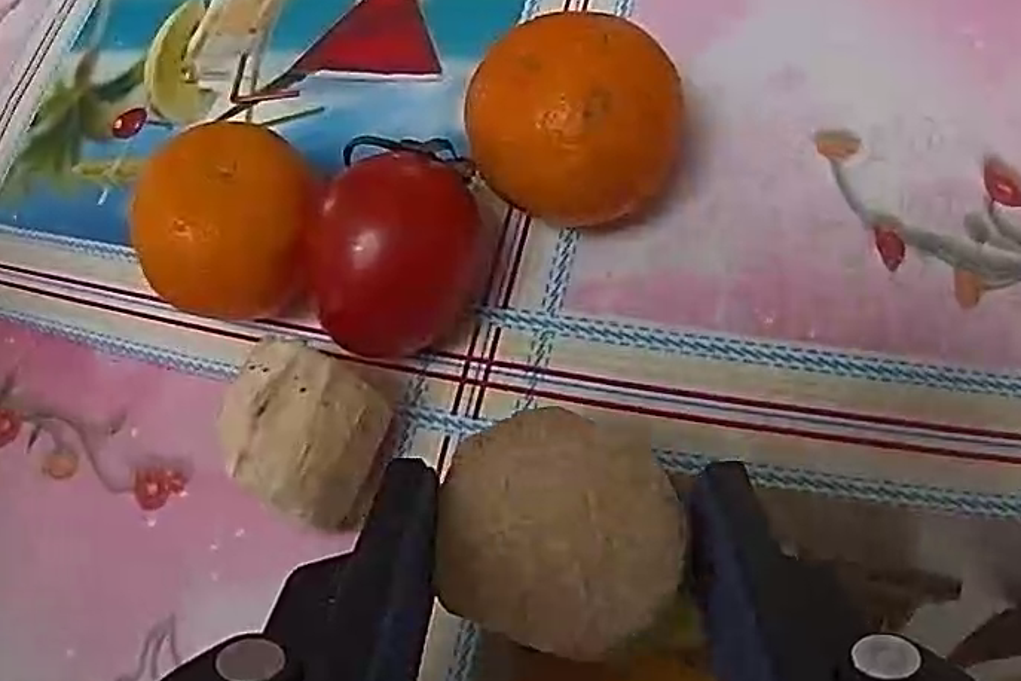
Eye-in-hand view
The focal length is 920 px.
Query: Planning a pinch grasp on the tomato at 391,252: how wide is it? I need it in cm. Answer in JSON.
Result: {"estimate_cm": 2.8}
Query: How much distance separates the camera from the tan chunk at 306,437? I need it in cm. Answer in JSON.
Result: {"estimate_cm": 12.7}
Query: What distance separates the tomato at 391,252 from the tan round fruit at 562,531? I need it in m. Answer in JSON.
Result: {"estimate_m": 0.050}
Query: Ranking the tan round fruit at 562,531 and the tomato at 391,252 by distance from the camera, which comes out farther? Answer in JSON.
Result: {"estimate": "tomato"}
